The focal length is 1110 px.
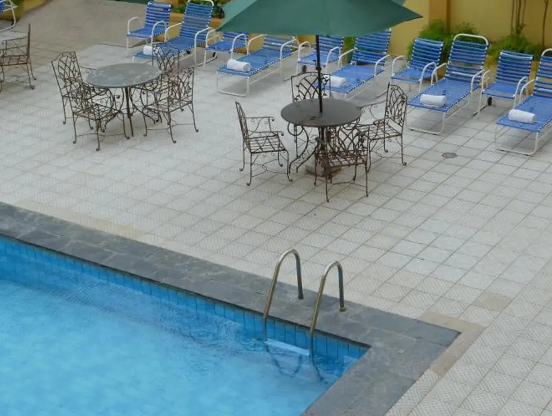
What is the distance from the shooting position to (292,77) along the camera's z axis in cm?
1695

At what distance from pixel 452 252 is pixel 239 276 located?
2.35 meters

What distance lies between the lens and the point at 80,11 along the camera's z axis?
2133 cm

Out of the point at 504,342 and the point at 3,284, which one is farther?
the point at 3,284

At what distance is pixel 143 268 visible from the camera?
1219cm

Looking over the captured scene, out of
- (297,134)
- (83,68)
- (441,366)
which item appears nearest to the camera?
(441,366)

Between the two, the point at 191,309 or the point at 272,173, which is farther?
the point at 272,173

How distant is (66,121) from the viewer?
16.6m

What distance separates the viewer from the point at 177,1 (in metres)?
20.4

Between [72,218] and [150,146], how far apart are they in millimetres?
2443

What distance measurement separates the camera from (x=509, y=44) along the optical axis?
16.9 metres

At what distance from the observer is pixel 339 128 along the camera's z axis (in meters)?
14.6

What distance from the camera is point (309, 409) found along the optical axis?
31.7 feet

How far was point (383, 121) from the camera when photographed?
46.4 ft

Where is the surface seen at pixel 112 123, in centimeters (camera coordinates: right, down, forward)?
(-241, -126, 1666)

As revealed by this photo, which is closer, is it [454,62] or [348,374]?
[348,374]

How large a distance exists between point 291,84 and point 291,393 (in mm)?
8041

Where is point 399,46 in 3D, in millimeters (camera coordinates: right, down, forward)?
(2035, -2671, 18210)

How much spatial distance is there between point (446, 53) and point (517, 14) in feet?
4.13

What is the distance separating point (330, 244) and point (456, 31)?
21.5 ft

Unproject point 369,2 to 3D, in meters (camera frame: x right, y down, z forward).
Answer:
(1.11, -2.43, 13.07)

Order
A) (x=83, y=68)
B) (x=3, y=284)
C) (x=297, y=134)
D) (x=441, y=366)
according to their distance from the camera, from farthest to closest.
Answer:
(x=83, y=68) > (x=297, y=134) > (x=3, y=284) > (x=441, y=366)

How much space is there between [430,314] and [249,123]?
231 inches
